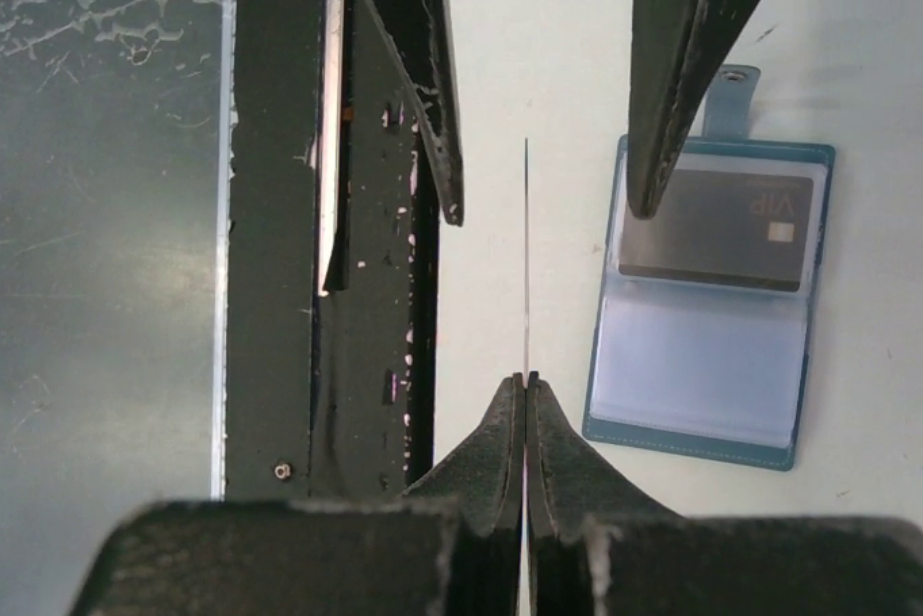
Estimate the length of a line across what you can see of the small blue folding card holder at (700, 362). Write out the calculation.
Real size ≈ 18.0 cm
Opposite edges: (688, 454), (737, 67)
Size in pixels = sqrt((737 - 688)^2 + (454 - 67)^2) = 390 px
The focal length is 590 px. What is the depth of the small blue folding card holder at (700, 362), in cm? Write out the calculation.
Depth = focal length * real size / size in pixels = 590 * 18.0 / 390 = 27.2 cm
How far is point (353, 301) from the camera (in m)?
0.333
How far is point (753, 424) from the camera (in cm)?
27.9
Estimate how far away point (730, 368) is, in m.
0.279
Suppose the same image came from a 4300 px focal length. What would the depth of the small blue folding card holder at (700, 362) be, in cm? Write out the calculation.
Depth = focal length * real size / size in pixels = 4300 * 18.0 / 390 = 198.5 cm
